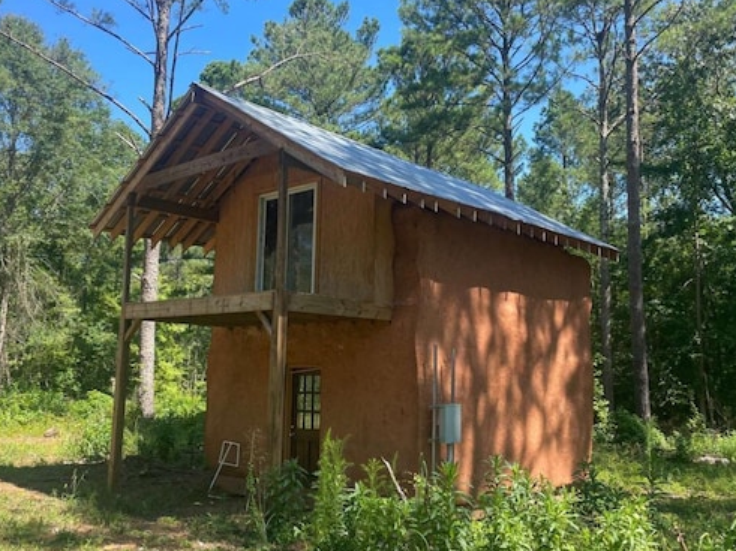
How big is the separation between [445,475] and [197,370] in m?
23.6

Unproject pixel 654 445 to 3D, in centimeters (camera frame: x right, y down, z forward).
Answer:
(651, 387, 1563)

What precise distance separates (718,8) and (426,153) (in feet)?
35.9

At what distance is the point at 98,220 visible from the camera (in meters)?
11.1

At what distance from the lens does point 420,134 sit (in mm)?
23443

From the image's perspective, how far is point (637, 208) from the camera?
18017 millimetres

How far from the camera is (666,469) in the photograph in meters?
13.0

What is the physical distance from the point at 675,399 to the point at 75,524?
18544mm

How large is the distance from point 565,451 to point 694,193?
13.2 m

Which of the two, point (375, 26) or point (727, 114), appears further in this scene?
point (375, 26)

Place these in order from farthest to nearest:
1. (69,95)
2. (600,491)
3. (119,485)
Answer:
1. (69,95)
2. (119,485)
3. (600,491)

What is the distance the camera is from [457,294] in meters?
9.51

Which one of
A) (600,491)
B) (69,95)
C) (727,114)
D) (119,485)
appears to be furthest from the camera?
(69,95)

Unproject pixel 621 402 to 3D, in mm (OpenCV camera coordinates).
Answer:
(8571, 4285, 23243)

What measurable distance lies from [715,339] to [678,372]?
71.4 inches

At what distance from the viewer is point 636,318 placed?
1785 centimetres

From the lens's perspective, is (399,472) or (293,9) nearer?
(399,472)

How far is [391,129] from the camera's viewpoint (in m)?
25.1

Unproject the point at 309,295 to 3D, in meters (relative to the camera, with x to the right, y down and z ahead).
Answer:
(-0.71, 0.24, 8.27)

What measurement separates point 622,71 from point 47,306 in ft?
73.0

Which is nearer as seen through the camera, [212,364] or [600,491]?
[600,491]

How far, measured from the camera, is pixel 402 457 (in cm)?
878

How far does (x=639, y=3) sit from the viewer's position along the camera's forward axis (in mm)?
19850
